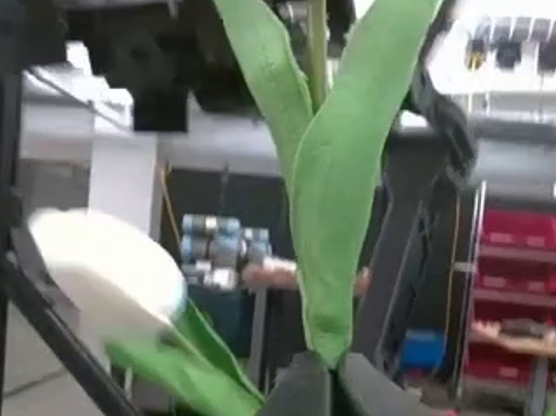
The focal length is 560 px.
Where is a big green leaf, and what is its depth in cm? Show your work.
Location: (351, 127)
Edges: (302, 141), (378, 161)
Span in pixels = √((378 - 302)² + (161 - 141)²) = 79 px
True span ≈ 1.5 cm
Distance from the camera = focal length · true span / span in pixels = 560 · 1.5 / 79 = 10.6 cm
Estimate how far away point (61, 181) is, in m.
4.65
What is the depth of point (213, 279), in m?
2.57
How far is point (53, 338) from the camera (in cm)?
51.1
